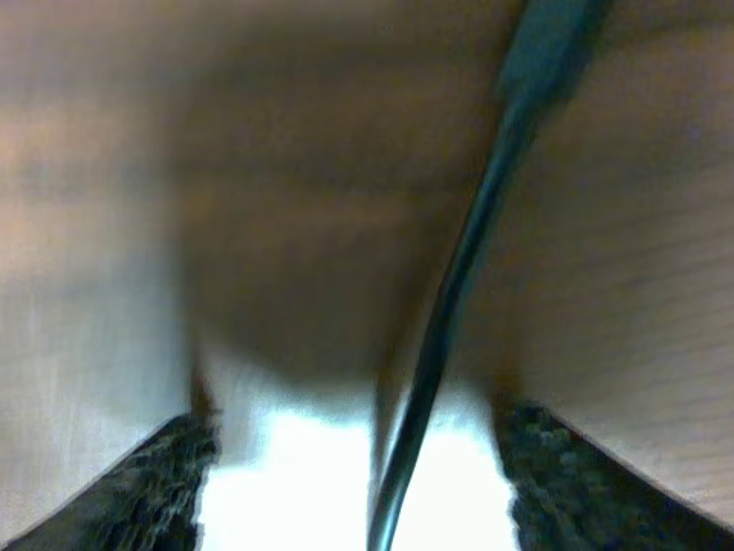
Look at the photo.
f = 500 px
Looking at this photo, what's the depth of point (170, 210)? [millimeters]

88 mm

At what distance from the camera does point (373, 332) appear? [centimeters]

9.3 cm

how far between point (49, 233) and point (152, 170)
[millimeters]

24 mm

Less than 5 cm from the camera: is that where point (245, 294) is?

no

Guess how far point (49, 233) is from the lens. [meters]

0.089 m

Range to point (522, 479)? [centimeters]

9.6 cm

